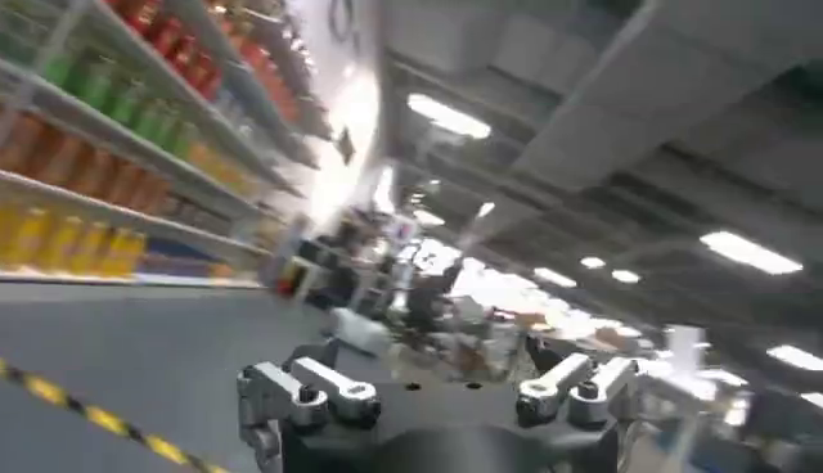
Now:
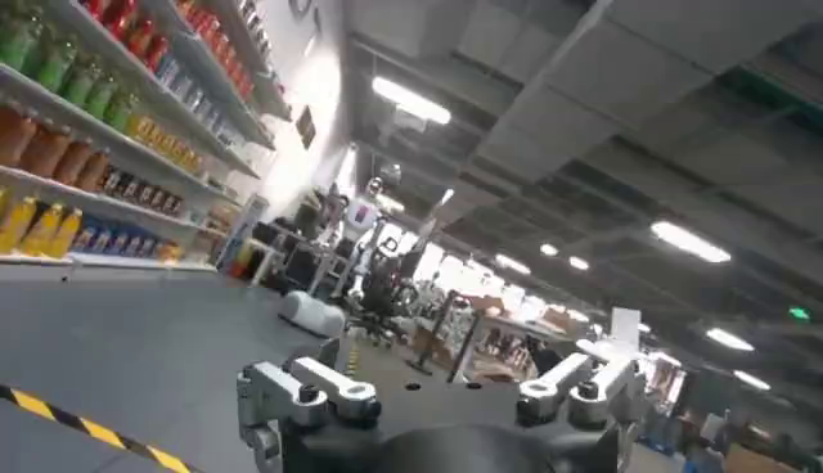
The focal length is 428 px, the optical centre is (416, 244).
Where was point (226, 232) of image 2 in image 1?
[273, 250]
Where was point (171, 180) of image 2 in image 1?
[223, 202]
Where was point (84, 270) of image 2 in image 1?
[145, 289]
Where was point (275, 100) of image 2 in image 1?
[318, 122]
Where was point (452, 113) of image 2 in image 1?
[489, 128]
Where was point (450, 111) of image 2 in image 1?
[488, 125]
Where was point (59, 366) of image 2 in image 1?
[127, 383]
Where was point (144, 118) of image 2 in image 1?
[200, 146]
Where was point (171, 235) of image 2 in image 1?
[223, 255]
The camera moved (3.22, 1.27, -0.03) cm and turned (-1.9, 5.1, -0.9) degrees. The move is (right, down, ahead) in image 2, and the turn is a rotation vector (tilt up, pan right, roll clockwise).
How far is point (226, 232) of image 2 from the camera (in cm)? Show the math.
Same point in image 1: (273, 250)
Lens distortion: small
Without the rotation = (273, 250) rotated by (1.9, -5.1, 0.9) degrees = (229, 233)
Parallax in x = 229 − 226 = 3 px, too small to triangulate
Estimated depth ≈ 451.2 cm
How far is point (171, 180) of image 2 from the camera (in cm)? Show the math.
Same point in image 1: (223, 202)
Lens distortion: small
Without the rotation = (223, 202) rotated by (1.9, -5.1, 0.9) degrees = (175, 182)
Parallax in x = 175 − 171 = 4 px, too small to triangulate
Estimated depth ≈ 305.8 cm
